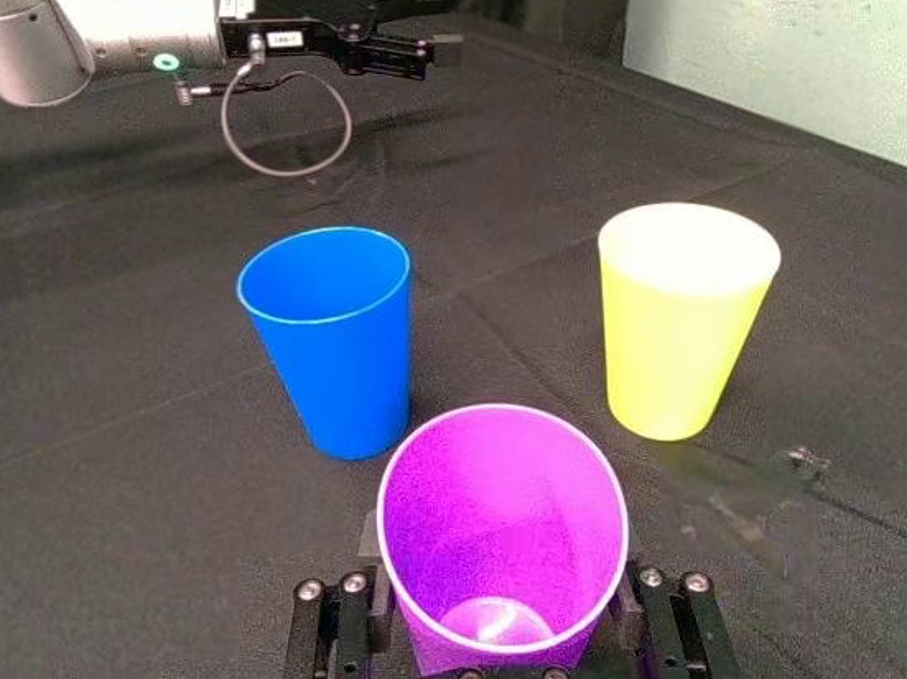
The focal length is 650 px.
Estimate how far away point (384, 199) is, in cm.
45.7
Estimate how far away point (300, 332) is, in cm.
21.6
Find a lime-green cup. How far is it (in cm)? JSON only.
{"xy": [683, 319], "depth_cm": 21.8}
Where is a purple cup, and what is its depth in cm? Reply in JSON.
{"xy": [502, 533], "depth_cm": 18.9}
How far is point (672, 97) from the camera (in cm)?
58.0
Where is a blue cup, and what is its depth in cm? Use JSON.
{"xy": [331, 342], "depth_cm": 22.0}
